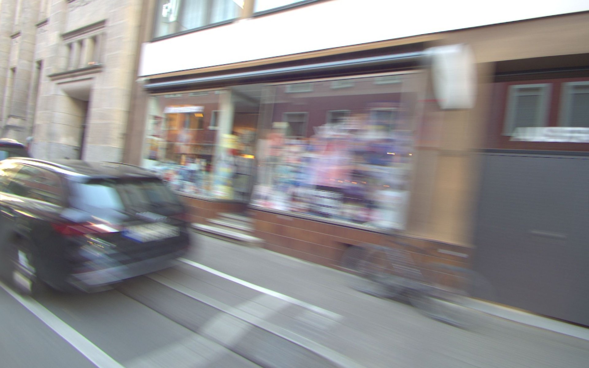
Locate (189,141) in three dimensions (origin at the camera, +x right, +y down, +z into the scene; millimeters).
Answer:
(-3048, -1405, 8640)

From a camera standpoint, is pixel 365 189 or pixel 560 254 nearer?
pixel 560 254

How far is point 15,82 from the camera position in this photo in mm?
13806

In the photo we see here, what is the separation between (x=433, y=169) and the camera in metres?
4.69

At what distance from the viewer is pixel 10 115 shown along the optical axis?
45.3 ft

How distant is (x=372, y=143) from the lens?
19.0 feet

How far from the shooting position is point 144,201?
3.68 m

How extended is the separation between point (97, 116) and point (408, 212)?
9494mm

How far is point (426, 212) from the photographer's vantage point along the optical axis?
15.5 feet

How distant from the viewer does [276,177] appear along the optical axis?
658 cm

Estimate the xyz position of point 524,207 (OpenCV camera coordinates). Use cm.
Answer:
(332, 22, 440)

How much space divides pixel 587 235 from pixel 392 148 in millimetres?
2948

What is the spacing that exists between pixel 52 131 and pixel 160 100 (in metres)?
5.43

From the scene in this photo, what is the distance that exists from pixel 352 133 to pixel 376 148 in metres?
0.56

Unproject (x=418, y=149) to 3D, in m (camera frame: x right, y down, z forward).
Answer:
(1.93, -0.64, 4.76)

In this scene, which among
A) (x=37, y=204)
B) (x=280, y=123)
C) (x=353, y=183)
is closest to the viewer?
(x=37, y=204)

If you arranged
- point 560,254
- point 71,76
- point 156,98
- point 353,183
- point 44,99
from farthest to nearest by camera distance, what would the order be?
point 44,99 → point 71,76 → point 156,98 → point 353,183 → point 560,254

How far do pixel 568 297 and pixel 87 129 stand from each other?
39.7 ft

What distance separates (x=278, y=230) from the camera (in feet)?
19.7

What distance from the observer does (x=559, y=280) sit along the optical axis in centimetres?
414

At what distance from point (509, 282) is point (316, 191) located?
3.33 metres

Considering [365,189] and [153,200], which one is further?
[365,189]

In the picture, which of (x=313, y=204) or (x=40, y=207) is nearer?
(x=40, y=207)
